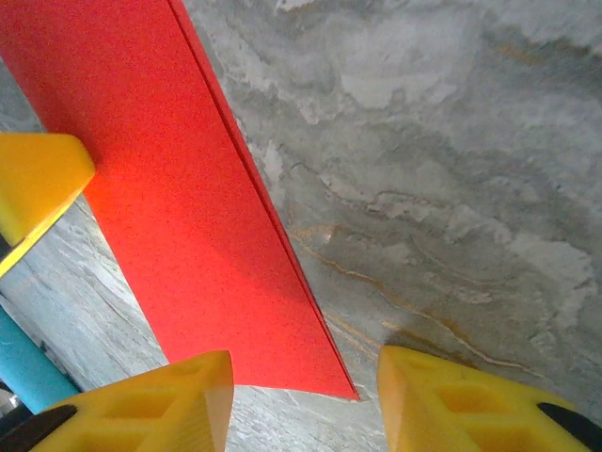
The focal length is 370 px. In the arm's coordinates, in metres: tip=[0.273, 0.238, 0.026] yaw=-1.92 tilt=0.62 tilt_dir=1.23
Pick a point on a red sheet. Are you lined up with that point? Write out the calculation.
Red sheet: pixel (116, 74)
Where the gripper would land if lowered vertically: (332, 337)
Offset right in the image ≈ -0.072 m
Offset up in the image ≈ 0.067 m
Image right, in the arm's axes = (cos(yaw), sin(yaw)) = (cos(-1.92), sin(-1.92)) = (-0.342, -0.940)
Image up, in the arm's axes = (-sin(yaw), cos(yaw)) = (0.940, -0.342)
Move = offset right × image right + offset up × image up = -0.072 × (-0.342, -0.940) + 0.067 × (0.940, -0.342) = (0.088, 0.045) m
New position = tip + move = (0.273, 0.238) + (0.088, 0.045) = (0.361, 0.283) m
Distance to move = √(0.088² + 0.045²) = 0.099 m
Lined up (within 0.02 m)? 0.099 ≥ 0.02, so no
